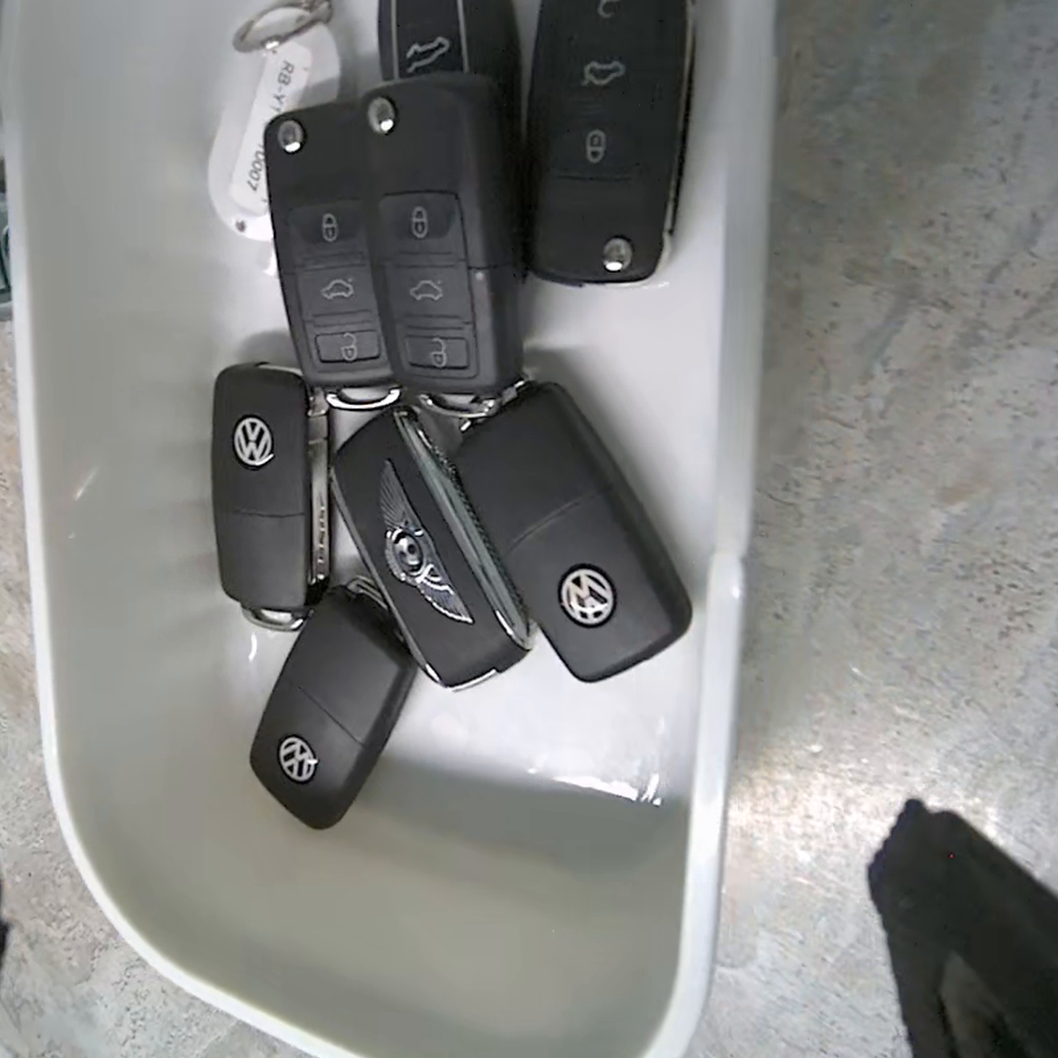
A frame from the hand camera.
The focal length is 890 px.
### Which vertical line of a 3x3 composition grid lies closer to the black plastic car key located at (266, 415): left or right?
Left.

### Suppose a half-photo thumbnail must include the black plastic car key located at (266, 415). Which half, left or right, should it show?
Left.

